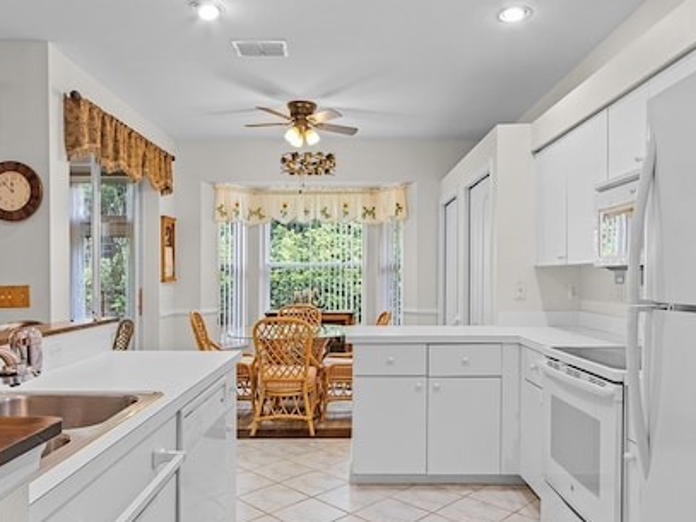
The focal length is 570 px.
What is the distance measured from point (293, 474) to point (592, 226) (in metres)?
2.31

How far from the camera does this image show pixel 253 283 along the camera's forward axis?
7.82 m

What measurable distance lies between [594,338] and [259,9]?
253 cm

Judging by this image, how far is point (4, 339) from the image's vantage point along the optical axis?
1993mm

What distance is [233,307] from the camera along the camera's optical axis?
731cm

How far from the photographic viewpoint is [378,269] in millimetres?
7666

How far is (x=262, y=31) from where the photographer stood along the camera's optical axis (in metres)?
3.33

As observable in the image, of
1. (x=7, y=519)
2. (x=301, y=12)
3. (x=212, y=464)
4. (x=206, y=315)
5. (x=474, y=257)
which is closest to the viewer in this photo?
(x=7, y=519)

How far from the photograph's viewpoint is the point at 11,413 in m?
1.74

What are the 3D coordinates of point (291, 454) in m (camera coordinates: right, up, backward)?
(-0.38, -1.35, -4.03)

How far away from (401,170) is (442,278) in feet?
3.97

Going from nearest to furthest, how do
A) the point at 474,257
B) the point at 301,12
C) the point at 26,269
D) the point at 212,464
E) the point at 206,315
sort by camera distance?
the point at 212,464 < the point at 301,12 < the point at 26,269 < the point at 474,257 < the point at 206,315

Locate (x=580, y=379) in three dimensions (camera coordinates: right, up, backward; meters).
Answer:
(0.93, -0.47, -2.19)

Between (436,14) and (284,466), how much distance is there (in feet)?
9.46

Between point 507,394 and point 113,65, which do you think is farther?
point 113,65

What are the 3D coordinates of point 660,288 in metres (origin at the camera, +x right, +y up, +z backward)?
(0.74, -0.07, -1.29)

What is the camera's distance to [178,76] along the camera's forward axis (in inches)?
164

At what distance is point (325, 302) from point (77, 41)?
4820mm

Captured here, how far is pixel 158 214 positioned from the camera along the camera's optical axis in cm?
567

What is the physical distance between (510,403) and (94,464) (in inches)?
99.1

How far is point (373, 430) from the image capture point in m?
3.32

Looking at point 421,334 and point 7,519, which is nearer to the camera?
point 7,519

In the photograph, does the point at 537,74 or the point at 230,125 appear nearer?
the point at 537,74
